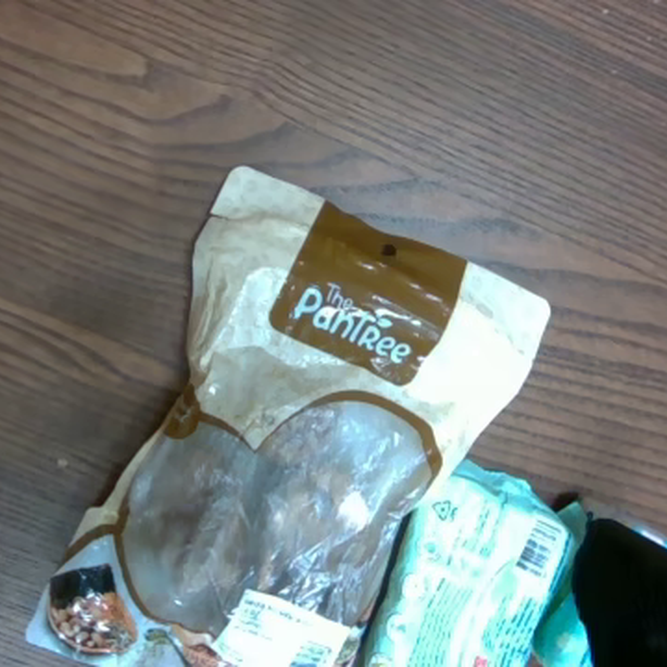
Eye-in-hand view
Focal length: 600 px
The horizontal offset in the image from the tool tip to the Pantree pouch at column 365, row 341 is thirty-nine millimetres right.
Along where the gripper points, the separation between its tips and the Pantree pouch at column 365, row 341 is one hundred fifty-four millimetres.
